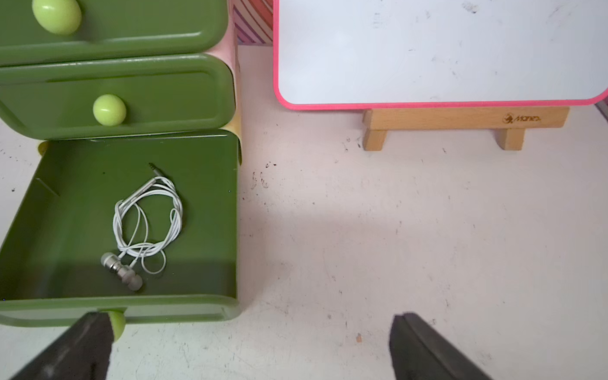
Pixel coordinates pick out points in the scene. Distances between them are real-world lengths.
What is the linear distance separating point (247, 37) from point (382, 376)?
1.503ft

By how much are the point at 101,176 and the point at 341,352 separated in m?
0.298

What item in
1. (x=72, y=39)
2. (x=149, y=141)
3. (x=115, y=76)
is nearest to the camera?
(x=72, y=39)

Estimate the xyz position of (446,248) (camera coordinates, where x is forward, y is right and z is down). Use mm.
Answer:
(310, 132, 50)

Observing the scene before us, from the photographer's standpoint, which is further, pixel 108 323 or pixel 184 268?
pixel 184 268

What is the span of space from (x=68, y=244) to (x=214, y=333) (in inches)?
6.81

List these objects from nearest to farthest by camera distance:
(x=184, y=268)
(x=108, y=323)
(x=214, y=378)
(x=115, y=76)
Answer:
(x=108, y=323) < (x=115, y=76) < (x=214, y=378) < (x=184, y=268)

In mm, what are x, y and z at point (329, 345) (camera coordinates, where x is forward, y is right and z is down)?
(254, 18, 117)

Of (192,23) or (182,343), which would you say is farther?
(182,343)

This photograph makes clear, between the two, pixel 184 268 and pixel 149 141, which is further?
pixel 149 141

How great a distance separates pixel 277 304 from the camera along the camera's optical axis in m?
0.264

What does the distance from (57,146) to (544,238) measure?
19.65 inches

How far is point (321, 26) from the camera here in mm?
282

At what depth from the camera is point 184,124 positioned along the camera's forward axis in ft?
0.832

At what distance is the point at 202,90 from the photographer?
8.98 inches

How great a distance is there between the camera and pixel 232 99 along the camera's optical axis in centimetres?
24.1

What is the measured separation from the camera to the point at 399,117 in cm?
33.4

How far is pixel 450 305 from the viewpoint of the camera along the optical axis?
0.929 ft

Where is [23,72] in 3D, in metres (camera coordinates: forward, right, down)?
(0.183, -0.213, -0.083)

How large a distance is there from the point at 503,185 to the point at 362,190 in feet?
0.497

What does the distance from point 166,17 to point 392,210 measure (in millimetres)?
267

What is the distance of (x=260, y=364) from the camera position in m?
0.240

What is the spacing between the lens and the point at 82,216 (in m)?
0.278
